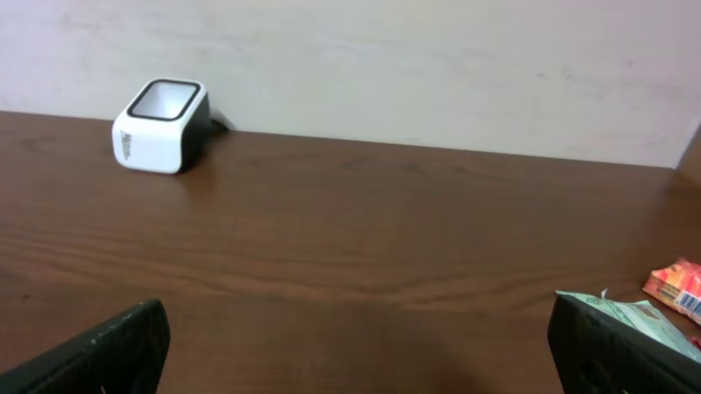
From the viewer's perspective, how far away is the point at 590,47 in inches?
21.34

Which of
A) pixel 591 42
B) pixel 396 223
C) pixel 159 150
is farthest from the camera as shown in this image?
pixel 591 42

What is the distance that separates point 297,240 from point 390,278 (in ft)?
0.34

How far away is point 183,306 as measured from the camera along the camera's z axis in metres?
0.31

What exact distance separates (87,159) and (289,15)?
33.4 centimetres

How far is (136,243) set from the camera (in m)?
0.37

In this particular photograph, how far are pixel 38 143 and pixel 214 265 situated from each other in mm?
383

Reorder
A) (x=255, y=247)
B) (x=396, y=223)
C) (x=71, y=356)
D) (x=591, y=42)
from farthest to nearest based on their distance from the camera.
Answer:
(x=591, y=42) → (x=396, y=223) → (x=255, y=247) → (x=71, y=356)

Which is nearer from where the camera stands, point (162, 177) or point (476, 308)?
point (476, 308)

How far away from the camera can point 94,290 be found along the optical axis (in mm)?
313

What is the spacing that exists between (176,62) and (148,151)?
0.18m

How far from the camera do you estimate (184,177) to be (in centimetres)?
48.2

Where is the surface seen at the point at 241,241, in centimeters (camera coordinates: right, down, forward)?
(-10.9, 4.5, 38.2)

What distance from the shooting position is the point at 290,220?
421 millimetres

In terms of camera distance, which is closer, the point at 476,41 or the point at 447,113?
the point at 476,41

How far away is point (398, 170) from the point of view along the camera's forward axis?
546 mm

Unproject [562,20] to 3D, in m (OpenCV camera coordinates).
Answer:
(0.298, -0.249, 0.525)

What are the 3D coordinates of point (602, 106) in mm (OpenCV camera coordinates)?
(394, -141, 585)

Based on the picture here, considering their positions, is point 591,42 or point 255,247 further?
point 591,42

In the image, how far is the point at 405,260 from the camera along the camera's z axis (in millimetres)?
377

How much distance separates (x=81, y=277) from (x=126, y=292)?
48mm

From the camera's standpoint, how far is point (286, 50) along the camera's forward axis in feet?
1.82

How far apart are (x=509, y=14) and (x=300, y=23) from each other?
294 millimetres
